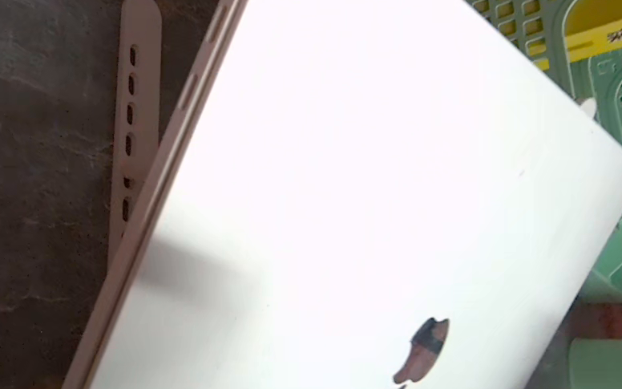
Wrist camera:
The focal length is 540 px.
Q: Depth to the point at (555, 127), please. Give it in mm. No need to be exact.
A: About 242mm.
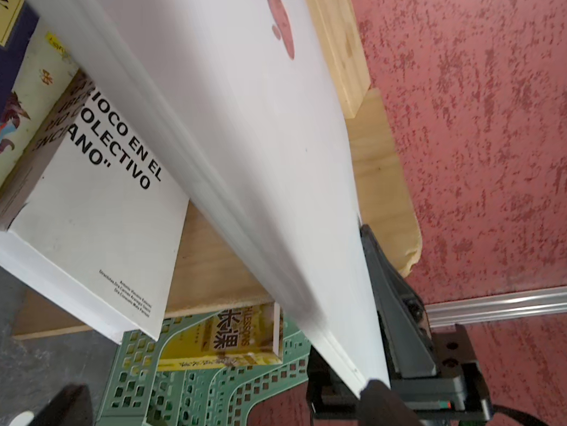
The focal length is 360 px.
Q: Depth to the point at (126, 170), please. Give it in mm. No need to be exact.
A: About 313mm.
